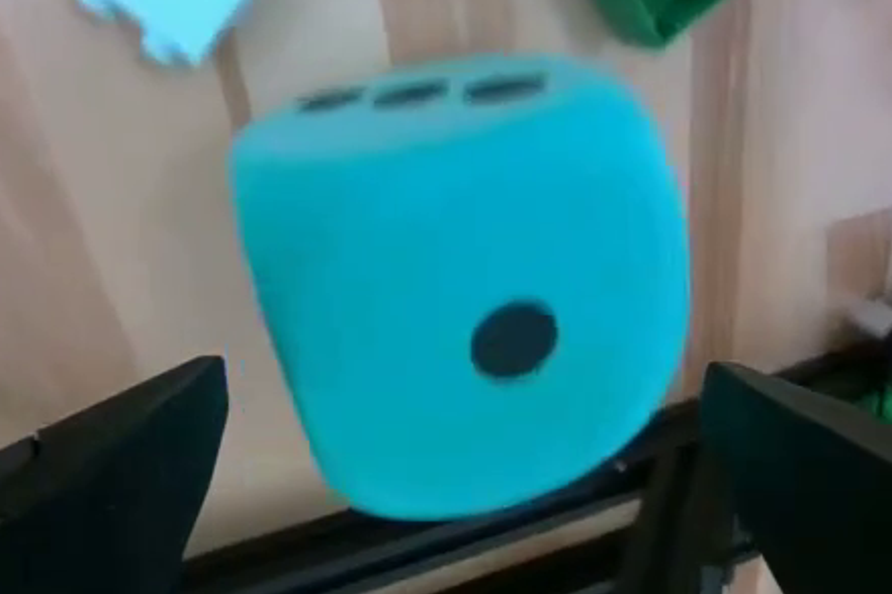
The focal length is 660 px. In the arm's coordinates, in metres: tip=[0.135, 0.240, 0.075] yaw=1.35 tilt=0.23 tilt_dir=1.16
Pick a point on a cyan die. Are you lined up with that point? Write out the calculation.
Cyan die: at (456, 281)
Going straight down, the gripper lands at: (458, 362)
Offset right in the picture ≈ 0.000 m
Offset up in the picture ≈ 0.015 m
Picture right, in the arm's axes = (cos(yaw), sin(yaw)) = (cos(1.35), sin(1.35)) = (0.219, 0.976)
Picture up, in the arm's axes = (-sin(yaw), cos(yaw)) = (-0.976, 0.219)
Move = offset right * picture right + offset up * picture up = 0.000 * (0.219, 0.976) + 0.015 * (-0.976, 0.219) = (-0.015, 0.003) m
Target = tip + move = (0.135, 0.240) + (-0.015, 0.003) = (0.120, 0.243) m
Length of the move = sqrt((-0.015)^2 + 0.003^2) = 0.015 m
Lined up (within 0.02 m)? 0.015 < 0.02, so yes
